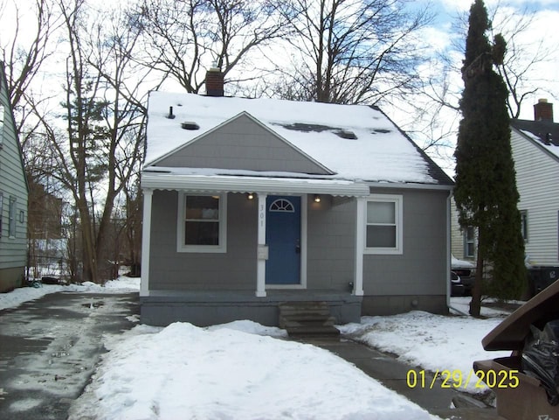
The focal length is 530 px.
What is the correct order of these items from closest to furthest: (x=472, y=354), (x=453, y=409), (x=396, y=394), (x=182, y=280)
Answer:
(x=453, y=409)
(x=396, y=394)
(x=472, y=354)
(x=182, y=280)

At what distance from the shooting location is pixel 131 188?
30.4 m

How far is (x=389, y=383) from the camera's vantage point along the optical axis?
6.42 meters

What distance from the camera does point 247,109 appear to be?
14.6 metres

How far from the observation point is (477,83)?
11930 mm

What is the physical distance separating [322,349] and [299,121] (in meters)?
7.80

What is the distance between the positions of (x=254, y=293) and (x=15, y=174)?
11012mm

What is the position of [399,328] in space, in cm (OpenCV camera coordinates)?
(227, 224, 992)

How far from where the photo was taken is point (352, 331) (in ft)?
33.3

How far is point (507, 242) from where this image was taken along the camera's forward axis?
11531 mm

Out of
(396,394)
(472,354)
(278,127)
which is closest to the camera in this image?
(396,394)

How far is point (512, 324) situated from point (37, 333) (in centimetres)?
853

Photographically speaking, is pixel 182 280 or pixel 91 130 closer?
pixel 182 280

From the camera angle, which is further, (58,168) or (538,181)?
(58,168)

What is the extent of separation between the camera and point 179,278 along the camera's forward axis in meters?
11.1

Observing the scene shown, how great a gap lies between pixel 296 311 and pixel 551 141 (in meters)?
14.1

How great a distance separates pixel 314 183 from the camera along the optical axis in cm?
1063

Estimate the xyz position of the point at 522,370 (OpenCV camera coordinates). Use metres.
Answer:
(1.24, 0.82, 2.68)

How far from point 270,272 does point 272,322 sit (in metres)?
1.68

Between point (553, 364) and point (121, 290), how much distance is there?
1850 centimetres

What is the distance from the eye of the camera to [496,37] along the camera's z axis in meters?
11.8

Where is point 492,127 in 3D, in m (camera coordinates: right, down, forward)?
(4.75, -1.84, 11.73)

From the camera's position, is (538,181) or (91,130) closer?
(538,181)
